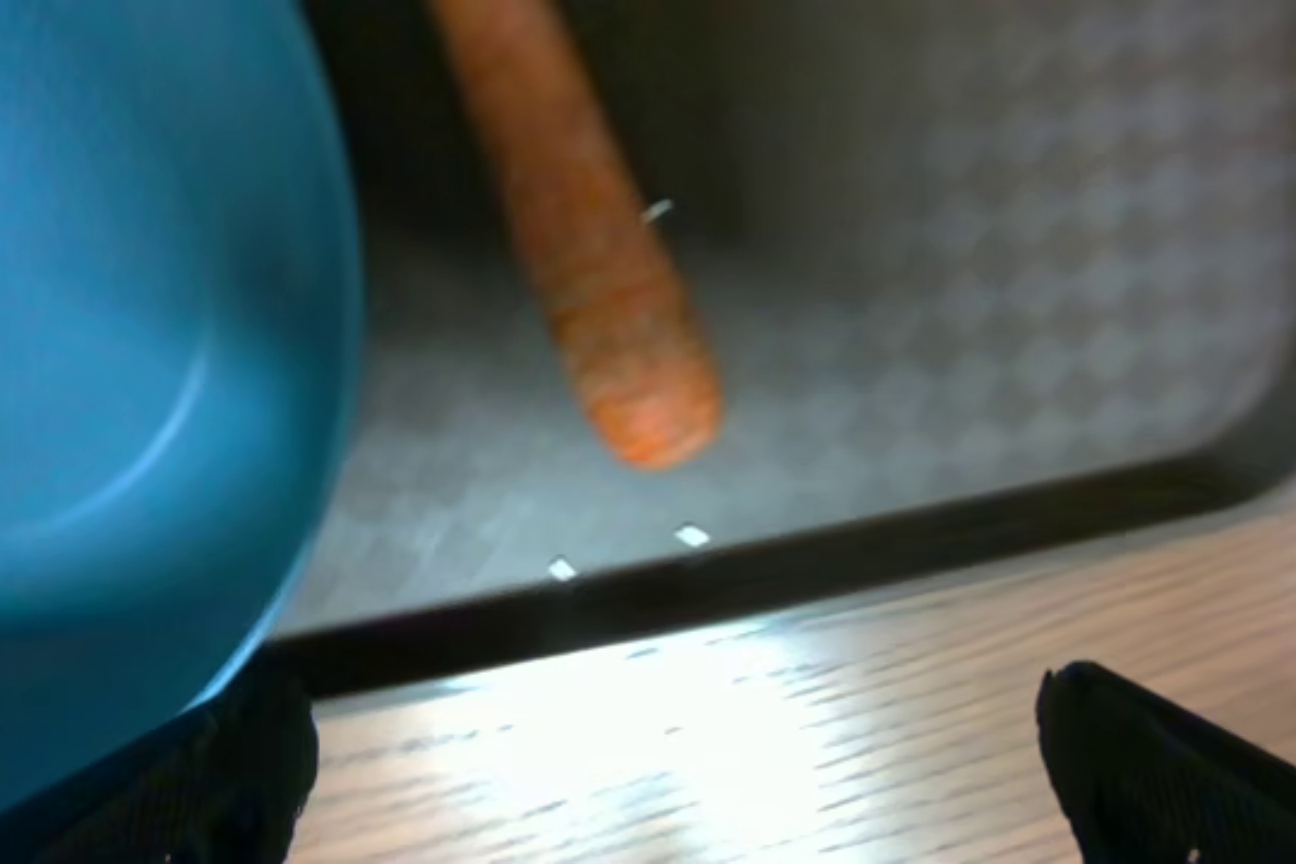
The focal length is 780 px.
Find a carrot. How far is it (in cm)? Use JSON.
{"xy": [598, 262], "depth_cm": 14.3}
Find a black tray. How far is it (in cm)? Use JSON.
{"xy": [1030, 224], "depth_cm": 17.7}
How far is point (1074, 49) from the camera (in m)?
0.170
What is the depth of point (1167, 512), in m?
0.192
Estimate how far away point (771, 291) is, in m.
0.174
